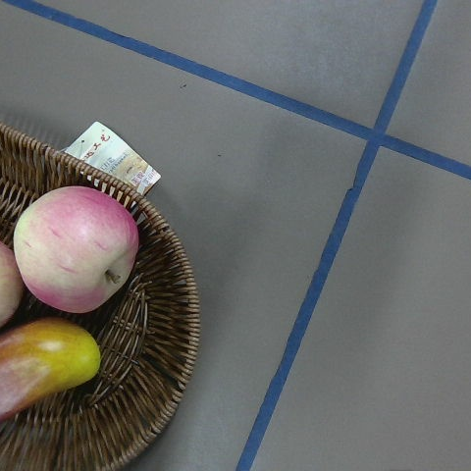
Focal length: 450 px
Comparing how far the paper tag at x=98, y=147 and the apple at x=77, y=235 are from the camera, the nearer is the apple.
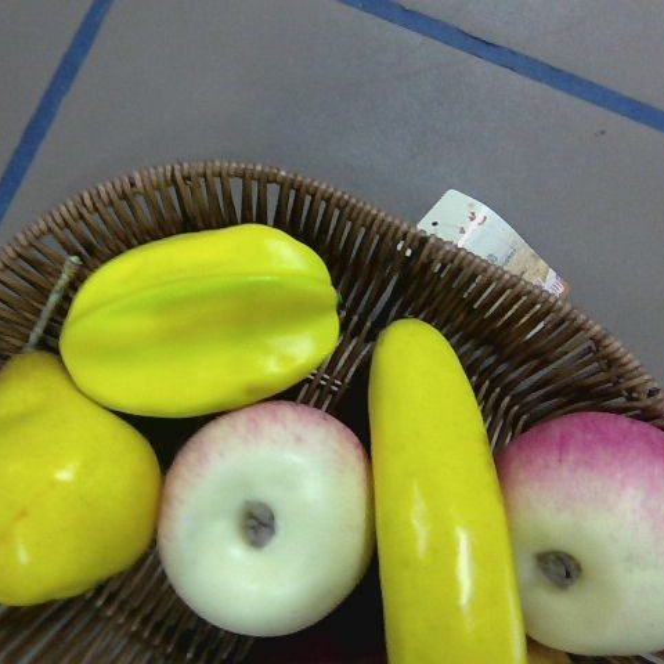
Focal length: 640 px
Comparing how far the basket at x=540, y=363 and the apple at x=266, y=515 are from the camera, the nearer is the apple.
